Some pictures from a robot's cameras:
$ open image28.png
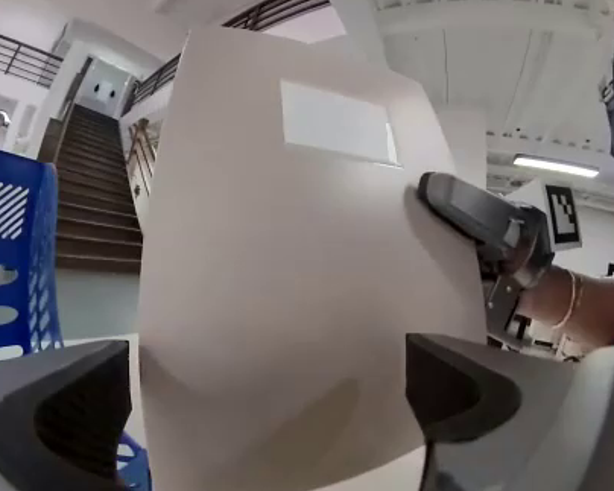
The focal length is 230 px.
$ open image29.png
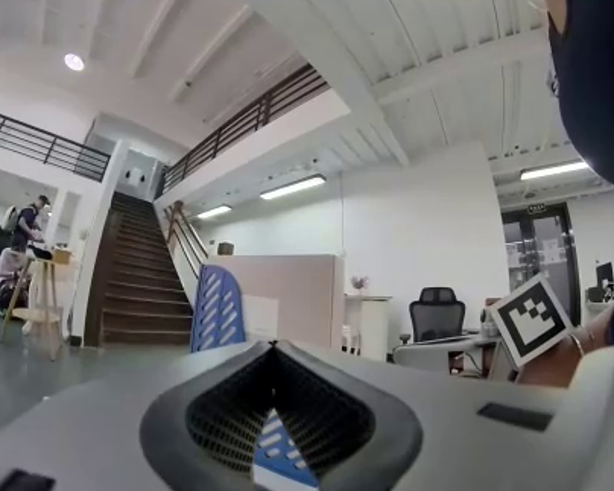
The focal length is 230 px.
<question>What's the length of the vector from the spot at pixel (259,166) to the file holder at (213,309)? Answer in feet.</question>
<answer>9.6</answer>
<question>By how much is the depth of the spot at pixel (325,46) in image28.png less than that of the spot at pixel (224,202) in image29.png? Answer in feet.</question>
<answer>11.2</answer>
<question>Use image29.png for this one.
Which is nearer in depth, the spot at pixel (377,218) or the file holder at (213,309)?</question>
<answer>file holder at (213,309)</answer>
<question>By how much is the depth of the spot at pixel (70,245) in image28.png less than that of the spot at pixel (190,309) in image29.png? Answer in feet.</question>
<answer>4.3</answer>
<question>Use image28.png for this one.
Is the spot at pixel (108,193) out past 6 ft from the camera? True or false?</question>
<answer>True</answer>
